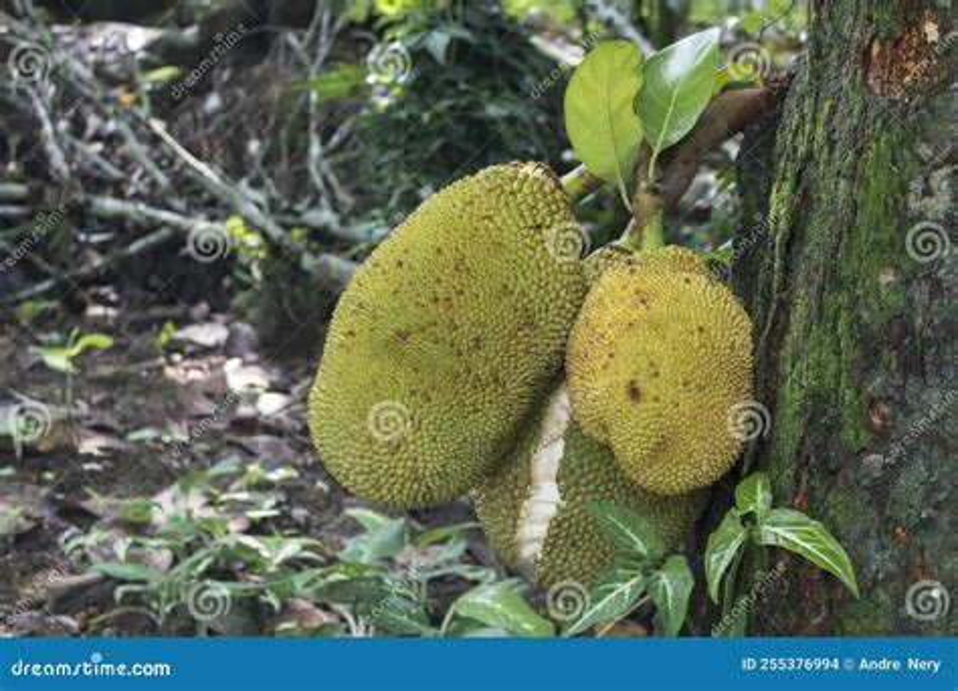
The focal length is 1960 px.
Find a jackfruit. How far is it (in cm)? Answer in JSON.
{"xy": [447, 338], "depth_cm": 186.2}
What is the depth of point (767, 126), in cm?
191.8
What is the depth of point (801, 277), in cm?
179.1
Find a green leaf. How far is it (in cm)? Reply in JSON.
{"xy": [607, 112], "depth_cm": 189.6}
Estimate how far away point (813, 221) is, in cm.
178.2
